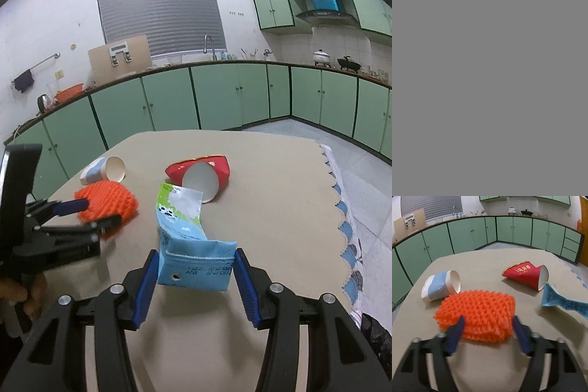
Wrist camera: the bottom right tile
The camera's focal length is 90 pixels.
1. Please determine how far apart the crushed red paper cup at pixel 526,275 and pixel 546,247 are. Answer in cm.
208.8
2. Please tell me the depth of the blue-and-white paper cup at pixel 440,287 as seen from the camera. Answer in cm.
15.3
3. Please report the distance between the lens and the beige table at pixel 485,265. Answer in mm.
265
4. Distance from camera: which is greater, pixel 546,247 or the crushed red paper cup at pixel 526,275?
pixel 546,247
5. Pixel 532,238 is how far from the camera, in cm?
164.7
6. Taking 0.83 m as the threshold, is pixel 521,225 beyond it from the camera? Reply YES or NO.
YES
